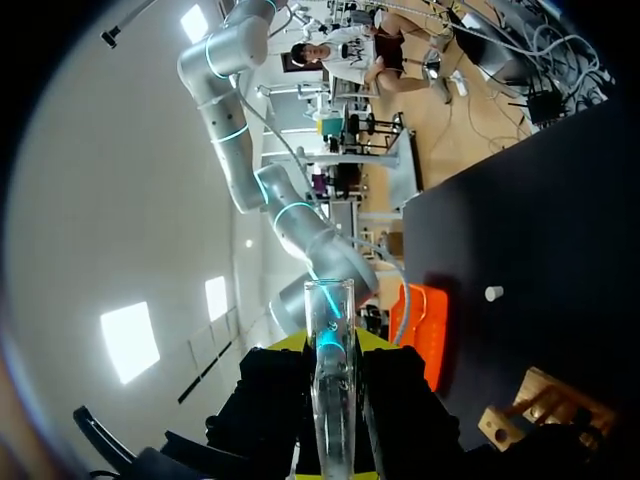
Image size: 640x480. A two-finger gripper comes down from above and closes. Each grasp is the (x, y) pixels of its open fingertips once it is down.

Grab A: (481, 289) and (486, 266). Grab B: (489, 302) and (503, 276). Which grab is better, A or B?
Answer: B

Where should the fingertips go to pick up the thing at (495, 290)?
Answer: [[496, 278], [499, 306]]

